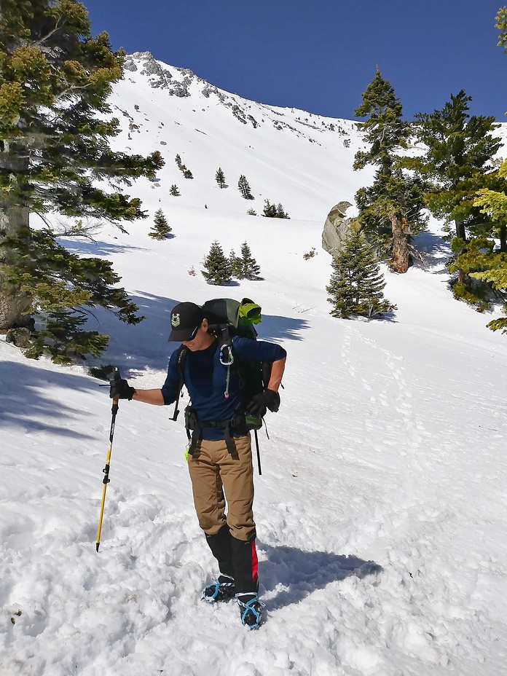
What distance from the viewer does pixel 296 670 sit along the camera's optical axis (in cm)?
295

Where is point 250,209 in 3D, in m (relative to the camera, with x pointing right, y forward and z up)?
(-0.54, 68.31, 21.33)

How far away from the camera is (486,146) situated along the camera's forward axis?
24.0 meters

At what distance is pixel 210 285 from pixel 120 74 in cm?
1886

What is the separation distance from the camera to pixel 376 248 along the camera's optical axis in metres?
32.3

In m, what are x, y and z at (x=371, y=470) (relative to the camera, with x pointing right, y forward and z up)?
(2.02, 7.03, -2.26)

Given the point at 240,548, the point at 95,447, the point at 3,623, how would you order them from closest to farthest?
1. the point at 3,623
2. the point at 240,548
3. the point at 95,447

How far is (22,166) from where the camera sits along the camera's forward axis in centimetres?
961

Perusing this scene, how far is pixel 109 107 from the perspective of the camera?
34.7ft

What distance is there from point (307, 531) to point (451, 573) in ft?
5.23

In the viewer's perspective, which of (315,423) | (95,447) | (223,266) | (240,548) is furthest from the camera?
(223,266)

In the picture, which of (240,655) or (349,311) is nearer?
(240,655)

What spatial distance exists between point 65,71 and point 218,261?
23370mm

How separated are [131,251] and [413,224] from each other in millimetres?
22657

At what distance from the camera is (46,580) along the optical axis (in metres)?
3.04

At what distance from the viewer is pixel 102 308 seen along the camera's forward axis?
53.0 ft

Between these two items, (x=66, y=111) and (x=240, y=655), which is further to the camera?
(x=66, y=111)

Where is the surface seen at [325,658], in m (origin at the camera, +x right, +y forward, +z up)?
(0.54, 3.09, -2.41)

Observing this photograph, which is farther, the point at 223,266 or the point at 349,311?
the point at 223,266

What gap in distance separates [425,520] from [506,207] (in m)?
7.84

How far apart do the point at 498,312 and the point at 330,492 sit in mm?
24239

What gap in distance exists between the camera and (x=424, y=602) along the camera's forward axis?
3947mm

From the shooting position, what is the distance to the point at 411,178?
96.7 ft
